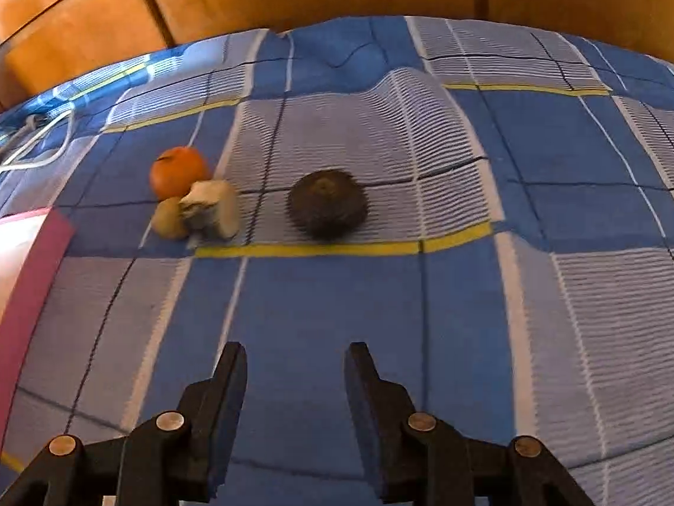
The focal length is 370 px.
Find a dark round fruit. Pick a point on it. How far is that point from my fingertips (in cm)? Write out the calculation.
Where the fingertips would meet: at (297, 355), depth ≈ 12.9 cm
Dark round fruit: at (327, 203), depth ≈ 18.3 cm
Ahead = object depth - fingertip depth = 18.3 - 12.9 = 5.4 cm
Right of the fingertips ≈ 1.5 cm
Down from the fingertips ≈ -6.2 cm
Distance = sqrt(ahead^2 + right^2 + down^2) = sqrt(5.4^2 + 1.5^2 + (-6.2)^2) = 8.4 cm
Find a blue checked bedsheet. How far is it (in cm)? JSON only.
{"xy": [561, 265], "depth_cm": 14.8}
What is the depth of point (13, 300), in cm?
18.2
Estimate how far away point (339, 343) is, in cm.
15.6
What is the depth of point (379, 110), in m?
0.248
